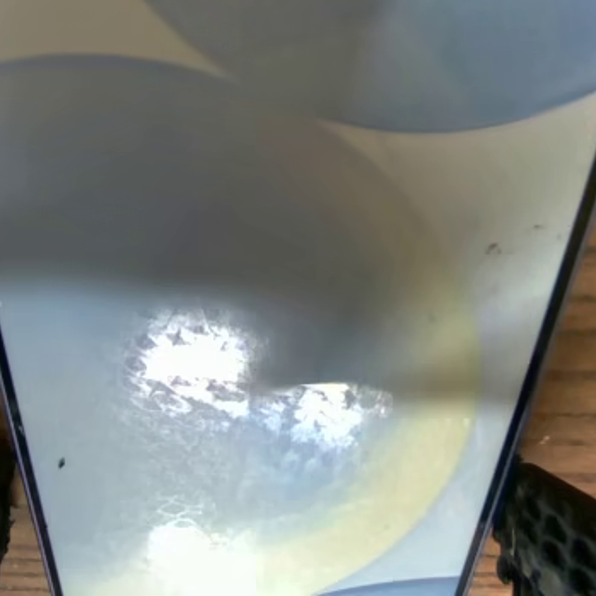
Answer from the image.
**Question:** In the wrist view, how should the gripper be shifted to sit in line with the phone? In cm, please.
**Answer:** Right: 0.4 centimeters and up: 5.7 centimeters.

